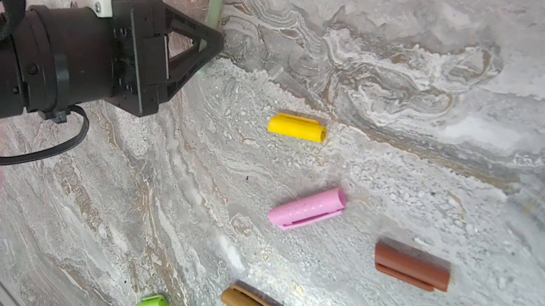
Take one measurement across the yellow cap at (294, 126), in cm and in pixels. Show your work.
Actual size ≈ 4.1 cm
Endpoints: (270, 121), (325, 133)
Apparent size = sqrt((325 - 270)^2 + (133 - 121)^2) = 56 px
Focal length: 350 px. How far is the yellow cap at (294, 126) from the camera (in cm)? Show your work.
Distance from the camera = focal length * actual size / apparent size = 350 * 4.1 / 56 = 25.6 cm
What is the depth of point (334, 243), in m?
0.243
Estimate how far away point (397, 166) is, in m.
0.219
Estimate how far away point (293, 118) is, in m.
0.256
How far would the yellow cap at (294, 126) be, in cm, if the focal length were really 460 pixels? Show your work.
Distance from the camera = focal length * actual size / apparent size = 460 * 4.1 / 56 = 33.7 cm
